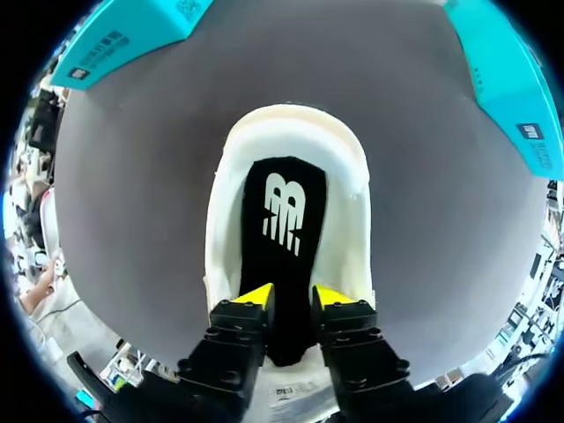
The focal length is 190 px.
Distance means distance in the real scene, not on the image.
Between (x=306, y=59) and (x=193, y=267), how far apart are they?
25.7cm

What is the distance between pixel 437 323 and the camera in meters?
0.205

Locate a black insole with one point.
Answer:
(284, 211)

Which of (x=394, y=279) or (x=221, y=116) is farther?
(x=394, y=279)

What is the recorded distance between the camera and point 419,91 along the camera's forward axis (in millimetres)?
136

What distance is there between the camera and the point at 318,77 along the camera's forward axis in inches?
5.55

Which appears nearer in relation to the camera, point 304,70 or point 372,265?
point 304,70

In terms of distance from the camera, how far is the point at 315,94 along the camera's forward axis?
0.477ft

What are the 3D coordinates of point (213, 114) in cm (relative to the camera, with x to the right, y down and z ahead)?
(-8.0, -10.2, 15.1)

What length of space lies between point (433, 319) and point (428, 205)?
19.7 centimetres

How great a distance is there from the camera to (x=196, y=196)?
0.169 meters

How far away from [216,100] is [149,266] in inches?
8.87

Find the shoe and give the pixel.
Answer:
[225,203]

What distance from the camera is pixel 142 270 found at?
0.194m

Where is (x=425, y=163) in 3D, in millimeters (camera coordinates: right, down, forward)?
(139, -57, 155)

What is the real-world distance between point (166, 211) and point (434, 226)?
0.306 meters

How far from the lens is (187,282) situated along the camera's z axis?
19.2 cm

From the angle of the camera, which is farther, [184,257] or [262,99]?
[184,257]

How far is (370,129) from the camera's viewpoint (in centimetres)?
15.1
